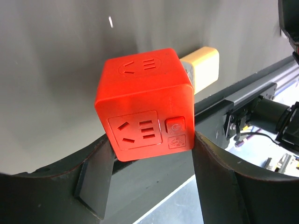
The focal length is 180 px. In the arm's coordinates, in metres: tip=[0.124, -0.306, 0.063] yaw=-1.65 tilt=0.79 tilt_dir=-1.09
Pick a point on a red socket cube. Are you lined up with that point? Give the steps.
Red socket cube: at (145, 103)
Where the gripper would land, going straight down: (153, 135)
Gap right in the picture: about -0.019 m
Gap up in the picture: about 0.042 m
Picture right, in the arm's axes = (cos(yaw), sin(yaw)) = (cos(-1.65), sin(-1.65)) = (-0.079, -0.997)
Picture up, in the arm's axes = (-sin(yaw), cos(yaw)) = (0.997, -0.079)
Move = gap right * picture right + gap up * picture up = -0.019 * (-0.079, -0.997) + 0.042 * (0.997, -0.079) = (0.043, 0.016) m
Goal = tip + move = (0.124, -0.306) + (0.043, 0.016) = (0.167, -0.290) m
Distance to move = sqrt(0.043^2 + 0.016^2) = 0.046 m
Lined up (within 0.02 m)? 0.046 >= 0.02, so no
